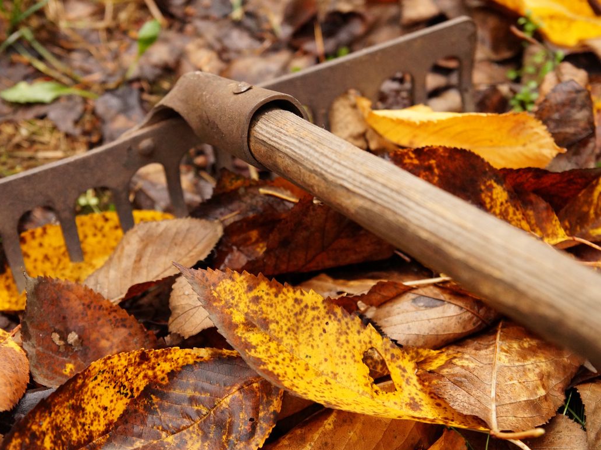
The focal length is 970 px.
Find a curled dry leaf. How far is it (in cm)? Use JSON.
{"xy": [316, 349], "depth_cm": 34.1}
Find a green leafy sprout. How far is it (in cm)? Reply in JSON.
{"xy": [532, 68], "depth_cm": 55.4}
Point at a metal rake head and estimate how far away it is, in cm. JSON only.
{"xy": [149, 151], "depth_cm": 46.6}
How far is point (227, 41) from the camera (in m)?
0.635
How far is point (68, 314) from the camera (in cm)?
36.8
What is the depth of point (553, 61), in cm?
54.3
